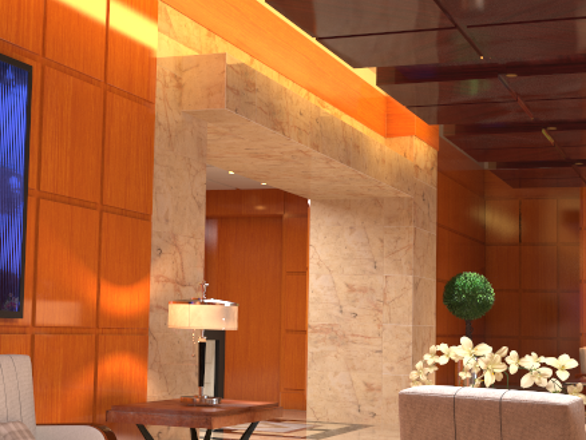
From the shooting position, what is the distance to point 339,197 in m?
14.7

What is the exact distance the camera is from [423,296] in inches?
595

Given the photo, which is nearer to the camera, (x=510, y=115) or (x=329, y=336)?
(x=510, y=115)

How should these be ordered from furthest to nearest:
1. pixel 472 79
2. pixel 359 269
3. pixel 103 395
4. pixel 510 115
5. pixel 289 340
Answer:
pixel 289 340 → pixel 359 269 → pixel 510 115 → pixel 472 79 → pixel 103 395

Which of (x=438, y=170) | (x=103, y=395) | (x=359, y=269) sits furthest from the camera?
(x=438, y=170)

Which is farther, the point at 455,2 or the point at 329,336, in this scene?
the point at 329,336

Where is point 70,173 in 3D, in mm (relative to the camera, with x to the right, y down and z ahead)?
(-1371, -290, 7220)

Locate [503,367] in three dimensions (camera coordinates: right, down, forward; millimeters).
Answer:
(846, 597, 4948)

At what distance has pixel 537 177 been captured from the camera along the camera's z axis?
55.2 feet

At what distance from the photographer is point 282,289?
1647 centimetres

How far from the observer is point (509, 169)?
1604 cm

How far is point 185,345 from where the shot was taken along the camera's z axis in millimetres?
8974

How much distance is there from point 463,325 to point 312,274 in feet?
16.7

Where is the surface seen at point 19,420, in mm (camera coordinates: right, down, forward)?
(-1412, 1042, 6027)

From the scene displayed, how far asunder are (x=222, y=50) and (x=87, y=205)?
273cm

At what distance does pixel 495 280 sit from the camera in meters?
21.1

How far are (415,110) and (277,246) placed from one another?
5453 millimetres

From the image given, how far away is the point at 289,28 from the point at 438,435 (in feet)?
26.8

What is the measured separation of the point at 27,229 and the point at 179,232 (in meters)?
2.28

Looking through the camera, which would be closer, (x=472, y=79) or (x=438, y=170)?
(x=472, y=79)

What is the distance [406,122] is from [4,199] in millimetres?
8897

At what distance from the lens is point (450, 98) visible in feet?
36.8

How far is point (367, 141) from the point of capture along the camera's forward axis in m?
12.7
